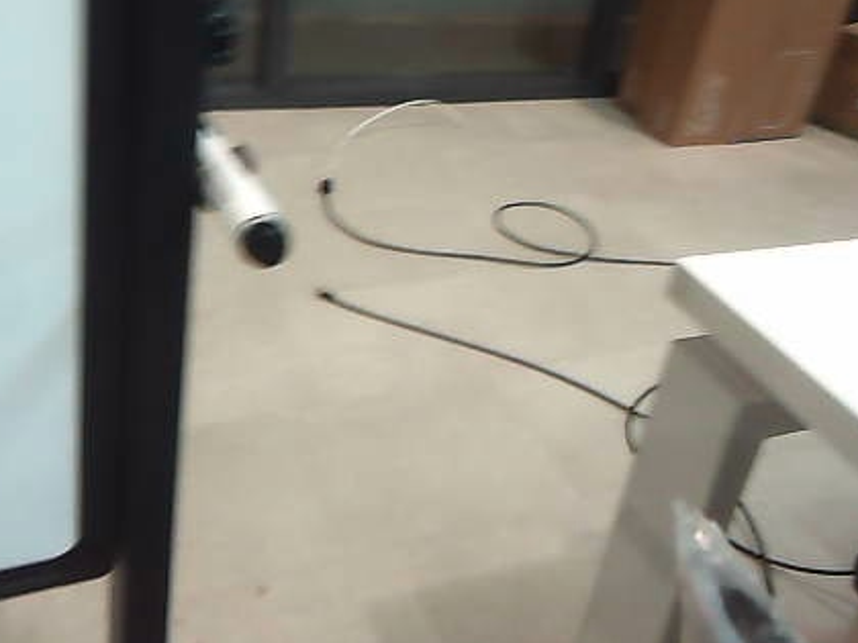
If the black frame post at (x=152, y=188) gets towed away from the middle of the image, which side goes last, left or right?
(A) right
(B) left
A
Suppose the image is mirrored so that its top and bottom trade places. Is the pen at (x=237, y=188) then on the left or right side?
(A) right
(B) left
B
